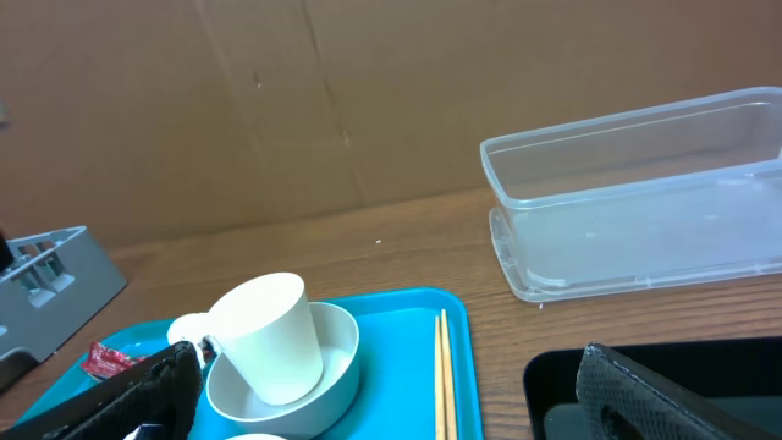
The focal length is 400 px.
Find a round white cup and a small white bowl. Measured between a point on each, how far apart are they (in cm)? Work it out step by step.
Round white cup: at (262, 328), depth ≈ 27.3 cm
Small white bowl: at (297, 421), depth ≈ 26.8 cm
Gap across the image ≈ 6.7 cm
Depth gap = 27.3 - 26.8 = 0.5 cm
Straight-line distance = √(gap across the image² + depth gap²) = √(6.7² + 0.5²) = 6.7 cm
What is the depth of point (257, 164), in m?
0.64
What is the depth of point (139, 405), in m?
0.07
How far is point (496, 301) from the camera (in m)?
0.38
